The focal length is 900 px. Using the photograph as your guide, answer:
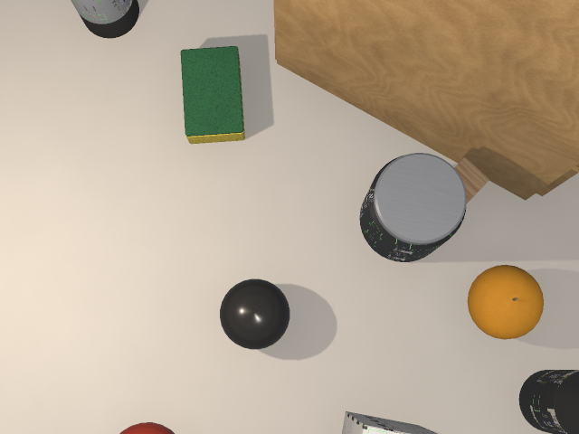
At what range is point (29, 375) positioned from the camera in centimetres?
88.0

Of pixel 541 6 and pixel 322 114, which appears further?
pixel 322 114

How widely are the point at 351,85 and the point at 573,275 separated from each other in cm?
29.1

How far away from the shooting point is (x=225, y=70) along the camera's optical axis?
892 millimetres

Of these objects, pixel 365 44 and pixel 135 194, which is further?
pixel 135 194

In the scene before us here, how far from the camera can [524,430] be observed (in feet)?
2.869

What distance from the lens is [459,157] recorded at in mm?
899

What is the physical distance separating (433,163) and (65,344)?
0.397 m

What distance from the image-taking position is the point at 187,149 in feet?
3.011

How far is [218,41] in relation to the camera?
93.7cm

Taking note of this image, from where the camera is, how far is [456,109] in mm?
782

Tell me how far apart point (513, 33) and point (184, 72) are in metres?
0.387

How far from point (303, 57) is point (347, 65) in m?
0.062

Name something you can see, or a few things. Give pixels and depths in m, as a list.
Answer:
- jar (412, 207): 0.784 m

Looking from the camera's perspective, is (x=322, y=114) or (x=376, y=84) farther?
(x=322, y=114)

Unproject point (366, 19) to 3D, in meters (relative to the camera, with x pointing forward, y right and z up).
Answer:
(0.705, 0.060, 0.154)

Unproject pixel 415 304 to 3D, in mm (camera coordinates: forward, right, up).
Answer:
(894, 125, -86)

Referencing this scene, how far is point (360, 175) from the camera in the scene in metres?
0.914
